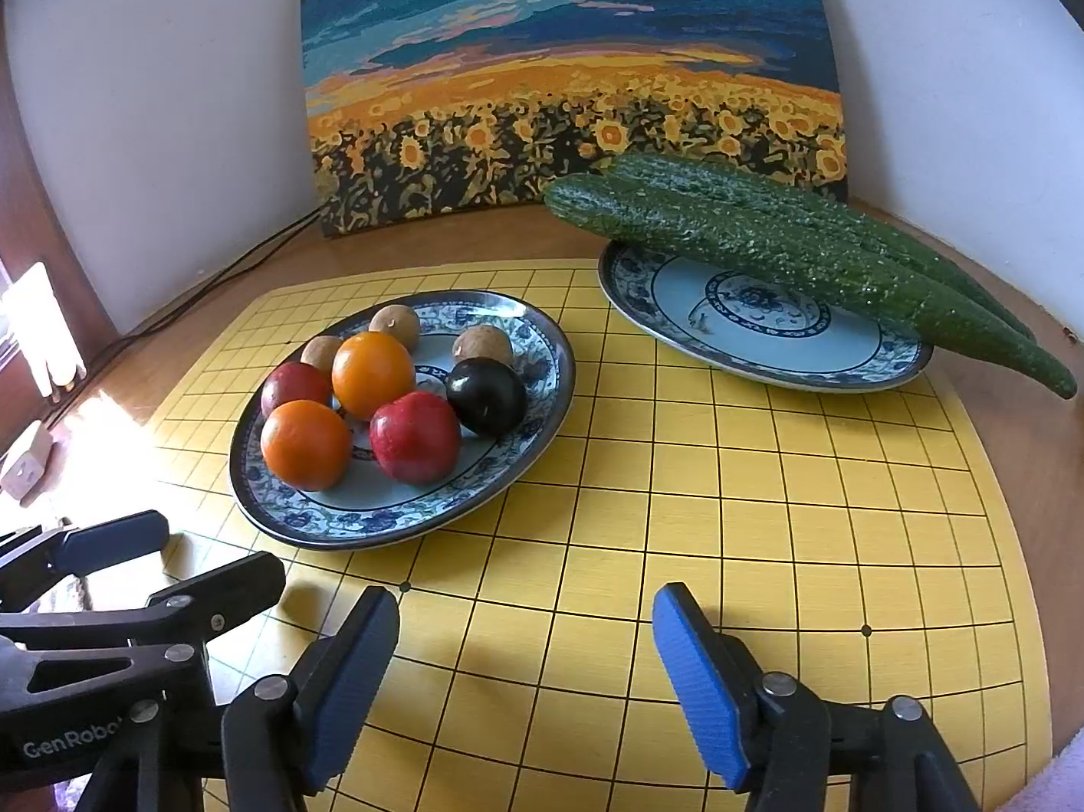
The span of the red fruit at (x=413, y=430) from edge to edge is 2.9 centimeters.
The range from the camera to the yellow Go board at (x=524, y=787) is 9.8 centimeters.
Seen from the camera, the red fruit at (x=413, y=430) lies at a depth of 14.2 centimeters.
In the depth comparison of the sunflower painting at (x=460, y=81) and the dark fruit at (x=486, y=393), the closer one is the dark fruit.
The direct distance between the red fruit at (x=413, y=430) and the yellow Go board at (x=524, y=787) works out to 10.6 centimeters.
